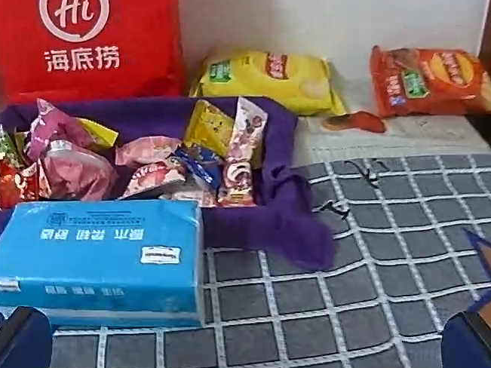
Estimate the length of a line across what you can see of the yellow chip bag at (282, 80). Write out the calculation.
Actual span ≈ 16.7 cm
Edge pixels: (204, 66), (335, 91)
Apparent span = sqrt((335 - 204)^2 + (91 - 66)^2) = 133 px
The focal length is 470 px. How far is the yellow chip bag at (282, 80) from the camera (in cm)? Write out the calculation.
Distance = focal length * actual span / apparent span = 470 * 16.7 / 133 = 59.0 cm
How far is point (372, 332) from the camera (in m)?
0.320
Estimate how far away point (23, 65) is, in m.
0.509
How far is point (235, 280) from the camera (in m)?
0.364
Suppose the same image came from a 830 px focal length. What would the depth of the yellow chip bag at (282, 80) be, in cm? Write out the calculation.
Distance = focal length * actual span / apparent span = 830 * 16.7 / 133 = 104.2 cm
